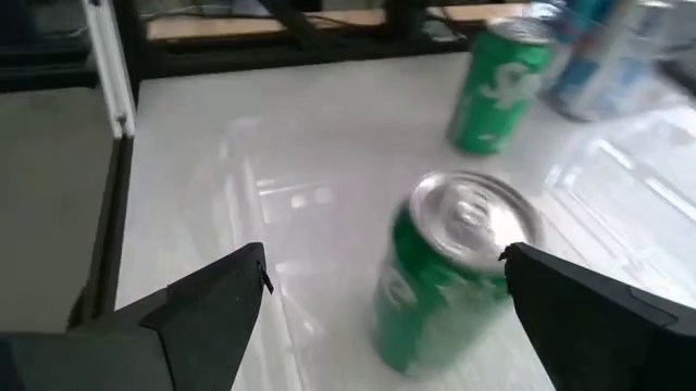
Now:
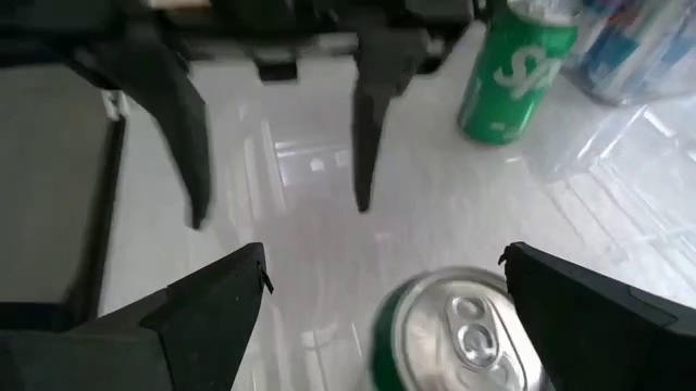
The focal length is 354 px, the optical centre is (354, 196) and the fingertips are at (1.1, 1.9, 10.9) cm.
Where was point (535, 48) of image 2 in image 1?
[516, 64]
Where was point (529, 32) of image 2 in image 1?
[509, 51]
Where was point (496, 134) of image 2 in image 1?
[484, 144]
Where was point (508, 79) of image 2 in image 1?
[494, 92]
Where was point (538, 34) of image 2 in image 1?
[518, 53]
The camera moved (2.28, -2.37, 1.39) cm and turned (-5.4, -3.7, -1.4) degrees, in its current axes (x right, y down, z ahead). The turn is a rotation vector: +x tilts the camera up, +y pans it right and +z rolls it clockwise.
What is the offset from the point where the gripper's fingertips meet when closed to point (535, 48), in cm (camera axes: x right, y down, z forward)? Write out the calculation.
Match in image 1: (516, 64)
Lens distortion: small
With the camera's turn undone = (516, 64) rotated by (5.4, 3.7, 1.4) degrees = (556, 24)
Parallax in y = 24 - 48 = -24 px
Pixels from centre = 24 - 196 = -172 px
Depth = (focal length · move down - pixels from centre · move ahead) / parallax = (354 · (-2.37) - (-172) · 1.39) / (-24) = (-838.98 - (-239.08)) / (-24) = -599.9 / (-24) = 25.0 cm
Right of the camera ≈ 12.9 cm
Down from the camera ≈ -10.6 cm
From the fingertips = (right, down, depth) - fingertips = (12.9, -10.6, 25.0) - (1.1, 1.9, 10.9) = (11.8, -12.5, 14.1) cm
Between the fingers? no
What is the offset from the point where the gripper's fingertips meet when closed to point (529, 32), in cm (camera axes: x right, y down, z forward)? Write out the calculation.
Match in image 1: (509, 51)
Lens distortion: small
With the camera's turn undone = (509, 51) rotated by (5.4, 3.7, 1.4) degrees = (549, 9)
Parallax in y = 9 - 32 = -23 px
Pixels from centre = 9 - 196 = -187 px
Depth = (focal length · move down - pixels from centre · move ahead) / parallax = (354 · (-2.37) - (-187) · 1.39) / (-23) = (-838.98 - (-259.93)) / (-23) = -579.05 / (-23) = 25.2 cm
Right of the camera ≈ 12.5 cm
Down from the camera ≈ -11.9 cm
From the fingertips = (right, down, depth) - fingertips = (12.5, -11.9, 25.2) - (1.1, 1.9, 10.9) = (11.4, -13.8, 14.3) cm
Between the fingers? no
